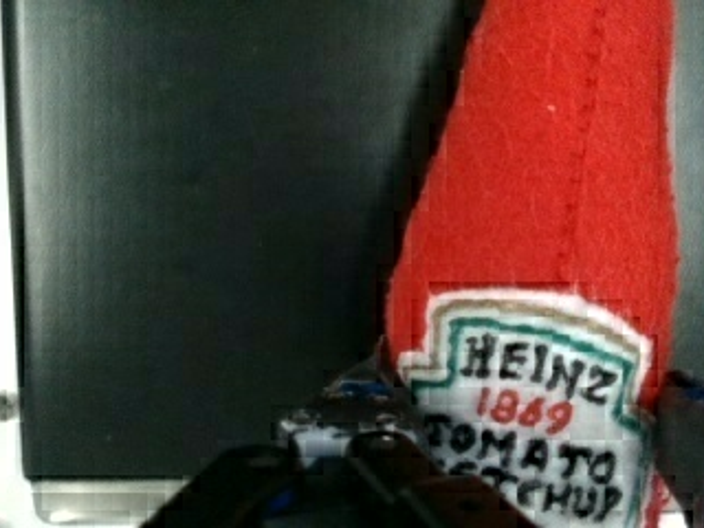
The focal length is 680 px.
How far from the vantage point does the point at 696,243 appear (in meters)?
0.188

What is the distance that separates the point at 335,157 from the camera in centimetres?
17.6

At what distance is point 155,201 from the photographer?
17.7cm

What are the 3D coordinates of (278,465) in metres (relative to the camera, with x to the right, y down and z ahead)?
(-0.011, 0.030, 0.103)

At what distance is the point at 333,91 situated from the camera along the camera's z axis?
17.4cm

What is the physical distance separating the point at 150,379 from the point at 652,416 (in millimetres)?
125

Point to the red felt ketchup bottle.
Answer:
(548, 221)

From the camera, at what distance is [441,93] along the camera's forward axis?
0.575 feet

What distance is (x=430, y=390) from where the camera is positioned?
14.2 cm

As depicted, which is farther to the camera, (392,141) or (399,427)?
(392,141)

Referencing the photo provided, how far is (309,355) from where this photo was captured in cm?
18.2

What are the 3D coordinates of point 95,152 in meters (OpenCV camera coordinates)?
(-0.065, -0.028, 0.176)

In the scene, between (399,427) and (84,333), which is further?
(84,333)

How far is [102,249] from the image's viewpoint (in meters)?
0.179

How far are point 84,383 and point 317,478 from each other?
101 millimetres

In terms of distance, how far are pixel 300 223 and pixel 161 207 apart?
3.6cm

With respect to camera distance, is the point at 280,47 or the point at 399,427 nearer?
the point at 399,427
